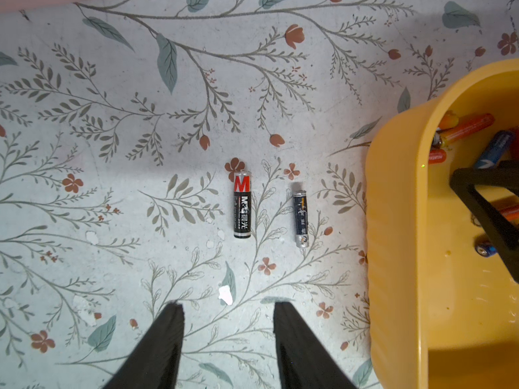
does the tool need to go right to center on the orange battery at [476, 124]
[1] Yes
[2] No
1
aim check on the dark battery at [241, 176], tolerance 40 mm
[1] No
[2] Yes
2
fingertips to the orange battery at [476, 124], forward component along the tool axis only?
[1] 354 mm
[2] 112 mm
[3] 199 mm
2
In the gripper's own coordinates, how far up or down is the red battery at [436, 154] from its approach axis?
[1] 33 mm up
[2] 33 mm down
1
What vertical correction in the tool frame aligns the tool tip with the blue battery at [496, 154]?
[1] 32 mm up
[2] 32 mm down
1
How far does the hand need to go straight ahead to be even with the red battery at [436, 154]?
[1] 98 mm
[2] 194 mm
1
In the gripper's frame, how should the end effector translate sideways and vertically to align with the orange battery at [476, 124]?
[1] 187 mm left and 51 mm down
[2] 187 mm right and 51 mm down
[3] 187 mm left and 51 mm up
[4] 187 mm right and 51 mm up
4
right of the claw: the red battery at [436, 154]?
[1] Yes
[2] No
1
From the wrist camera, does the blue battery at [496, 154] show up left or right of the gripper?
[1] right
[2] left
1
